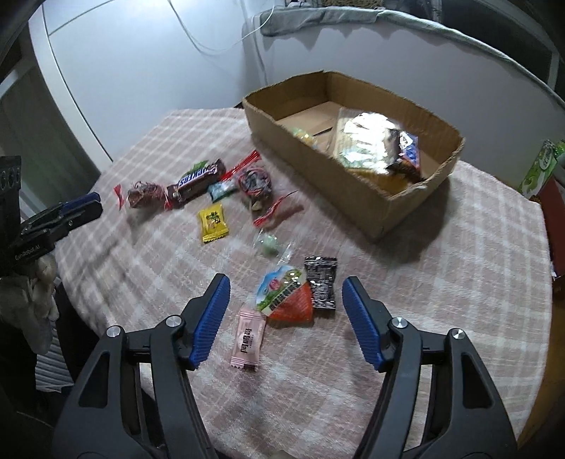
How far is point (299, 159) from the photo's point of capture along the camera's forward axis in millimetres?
219

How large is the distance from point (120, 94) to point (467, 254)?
0.671 meters

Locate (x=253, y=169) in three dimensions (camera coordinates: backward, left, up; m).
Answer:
(-0.224, 0.032, 0.057)

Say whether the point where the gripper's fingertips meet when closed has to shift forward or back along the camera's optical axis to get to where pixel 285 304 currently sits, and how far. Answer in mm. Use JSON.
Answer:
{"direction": "forward", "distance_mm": 21}

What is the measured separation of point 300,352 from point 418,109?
0.981ft

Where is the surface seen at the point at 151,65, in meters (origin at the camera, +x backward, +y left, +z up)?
(-0.357, 0.328, 0.391)

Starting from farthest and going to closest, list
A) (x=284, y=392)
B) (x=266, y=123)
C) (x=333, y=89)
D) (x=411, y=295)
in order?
(x=333, y=89) → (x=266, y=123) → (x=411, y=295) → (x=284, y=392)

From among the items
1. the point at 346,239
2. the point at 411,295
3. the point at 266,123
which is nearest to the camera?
the point at 411,295

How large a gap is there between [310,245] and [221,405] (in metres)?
0.161

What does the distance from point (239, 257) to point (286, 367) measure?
107mm

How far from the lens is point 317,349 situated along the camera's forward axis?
0.142 meters

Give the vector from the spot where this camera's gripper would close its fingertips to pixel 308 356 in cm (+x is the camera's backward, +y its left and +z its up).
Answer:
(-1.1, -1.8, -6.3)

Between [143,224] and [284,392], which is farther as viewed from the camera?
[143,224]

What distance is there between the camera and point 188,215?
24.0 centimetres

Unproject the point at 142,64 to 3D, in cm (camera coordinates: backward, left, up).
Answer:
(-33.3, 34.1, 38.4)

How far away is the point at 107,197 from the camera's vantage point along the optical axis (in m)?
0.298

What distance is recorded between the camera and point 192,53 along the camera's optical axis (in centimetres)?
43.9

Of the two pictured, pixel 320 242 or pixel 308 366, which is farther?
pixel 320 242

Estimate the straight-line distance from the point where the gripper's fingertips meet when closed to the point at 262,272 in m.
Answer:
0.061

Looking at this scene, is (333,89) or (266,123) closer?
(266,123)

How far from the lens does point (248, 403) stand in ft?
0.399

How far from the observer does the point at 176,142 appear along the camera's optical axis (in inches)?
13.95

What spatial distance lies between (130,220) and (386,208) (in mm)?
308

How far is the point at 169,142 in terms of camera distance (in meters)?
0.360

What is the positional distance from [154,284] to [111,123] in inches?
16.54

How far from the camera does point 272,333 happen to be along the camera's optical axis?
0.506 ft

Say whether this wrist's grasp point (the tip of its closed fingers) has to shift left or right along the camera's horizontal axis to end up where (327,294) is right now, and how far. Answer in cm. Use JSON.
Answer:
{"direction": "right", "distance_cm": 3.2}
